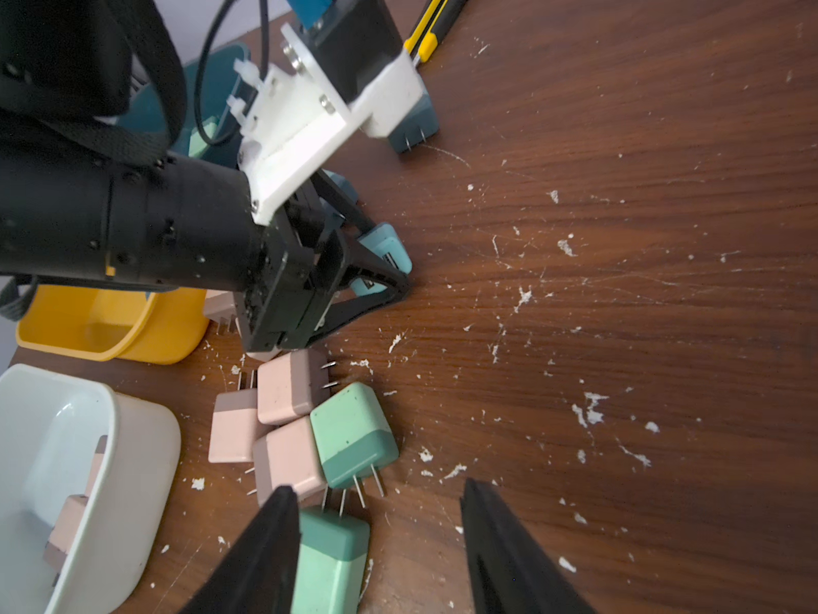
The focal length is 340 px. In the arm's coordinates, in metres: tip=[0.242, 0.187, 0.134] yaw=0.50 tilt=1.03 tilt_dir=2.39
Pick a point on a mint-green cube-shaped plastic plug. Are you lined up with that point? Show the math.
Mint-green cube-shaped plastic plug: pixel (351, 429)
Where the gripper would land if lowered vertically: (469, 506)
Offset right in the picture ≈ -0.060 m
Offset up in the picture ≈ 0.037 m
Picture right, in the arm's axes = (cos(yaw), sin(yaw)) = (cos(0.50), sin(0.50)) = (0.878, 0.479)
Picture up, in the arm's axes = (-sin(yaw), cos(yaw)) = (-0.479, 0.878)
Move = offset right × picture right + offset up × picture up = -0.060 × (0.878, 0.479) + 0.037 × (-0.479, 0.878) = (-0.070, 0.004) m
New position = tip + move = (0.242, 0.187) + (-0.070, 0.004) = (0.172, 0.191) m
Distance to move = √((-0.070)² + 0.004²) = 0.070 m
Lined up (within 0.02 m)? 0.070 ≥ 0.02, so no
